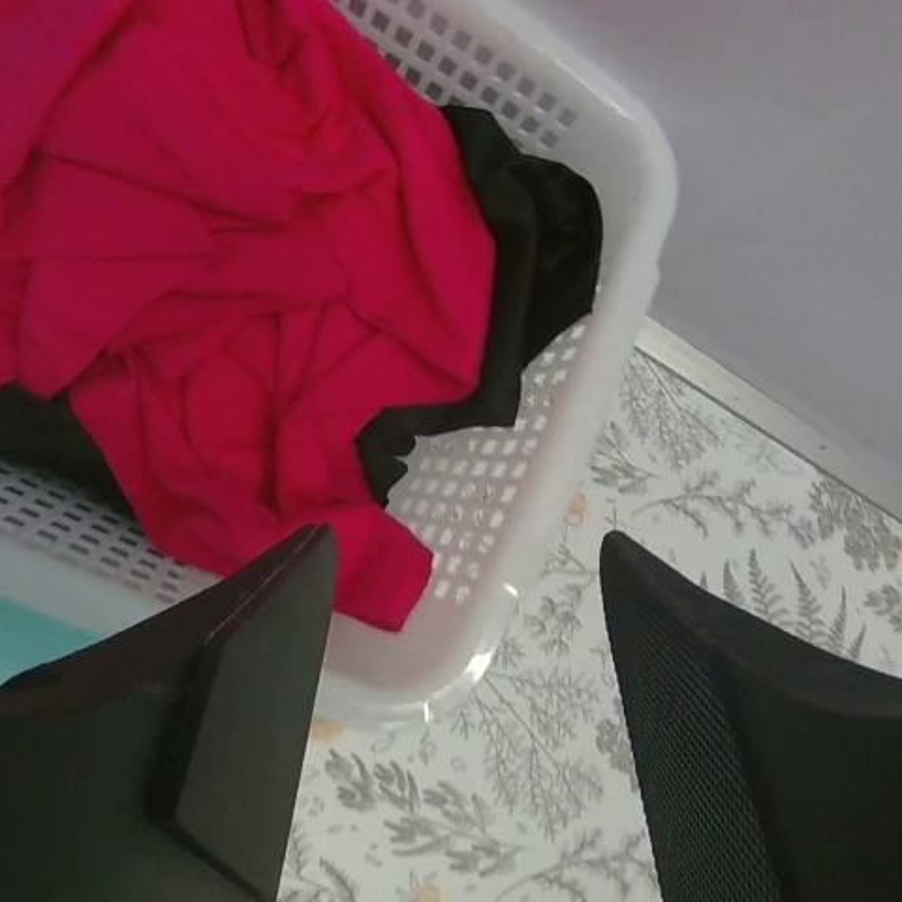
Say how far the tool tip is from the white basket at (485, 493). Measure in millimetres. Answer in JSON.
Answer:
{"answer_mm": 142}
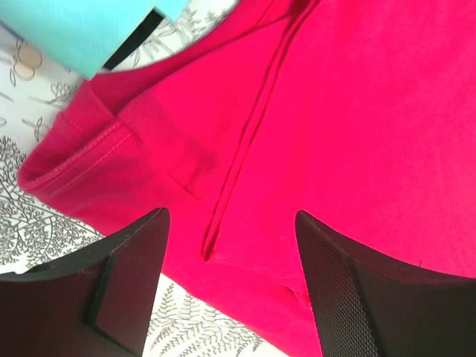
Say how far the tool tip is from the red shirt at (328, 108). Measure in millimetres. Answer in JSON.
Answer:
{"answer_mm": 123}
